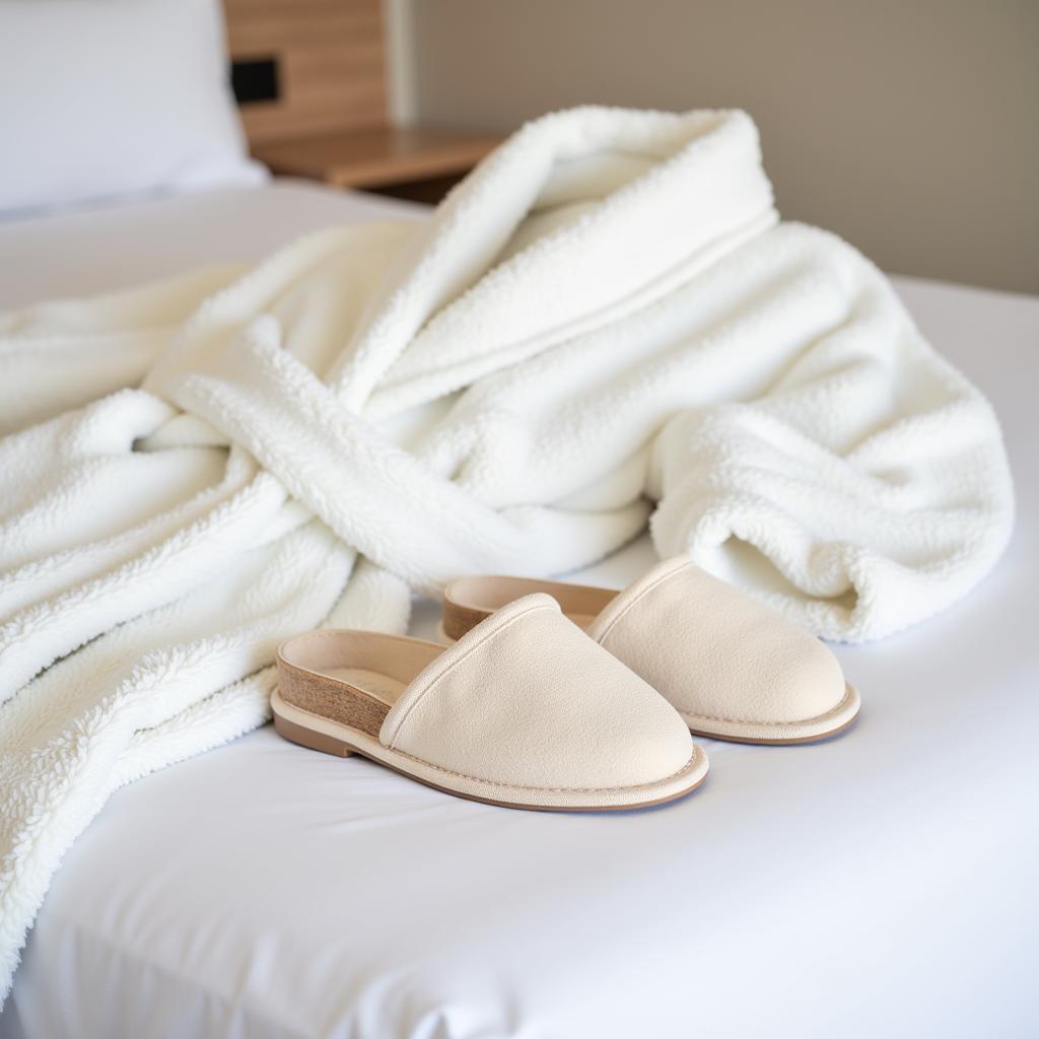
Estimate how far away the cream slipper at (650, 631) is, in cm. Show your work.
Opposite edges: (458, 580), (845, 728)
Real size parallel to the image plane ≈ 25.8 cm
Size in the image = √((845 − 458)² + (728 − 580)²) = 414 px
Focal length ≈ 1290 px
Depth = focal length × real size ÷ size in the image = 1290 × 25.8 ÷ 414 = 80.4 cm
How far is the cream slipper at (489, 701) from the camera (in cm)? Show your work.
Opposite edges: (273, 723), (687, 726)
Real size parallel to the image plane ≈ 23.9 cm
Size in the image = √((687 − 273)² + (726 − 723)²) = 414 px
Depth = focal length × real size ÷ size in the image = 1290 × 23.9 ÷ 414 = 74.5 cm
